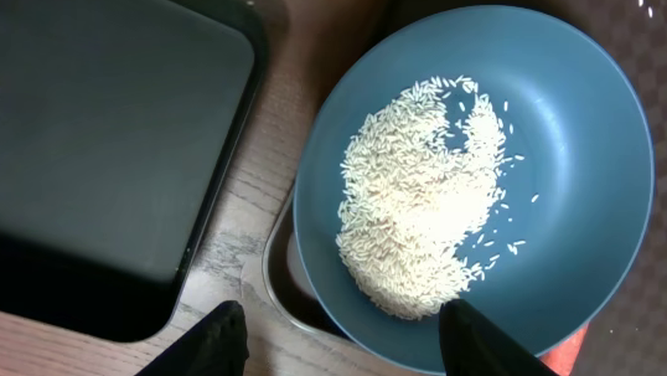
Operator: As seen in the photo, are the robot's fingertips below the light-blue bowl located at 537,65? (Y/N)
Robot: Y
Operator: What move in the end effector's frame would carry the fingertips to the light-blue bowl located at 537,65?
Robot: Right by 11.1 cm, then up by 2.9 cm, then forward by 16.4 cm
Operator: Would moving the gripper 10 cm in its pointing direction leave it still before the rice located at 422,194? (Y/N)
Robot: Y
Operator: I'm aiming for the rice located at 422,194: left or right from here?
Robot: Right
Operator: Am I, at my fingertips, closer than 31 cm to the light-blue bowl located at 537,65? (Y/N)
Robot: Y
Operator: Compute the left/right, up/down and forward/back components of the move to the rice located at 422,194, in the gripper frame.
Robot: Right by 4.9 cm, then down by 4.7 cm, then forward by 14.9 cm
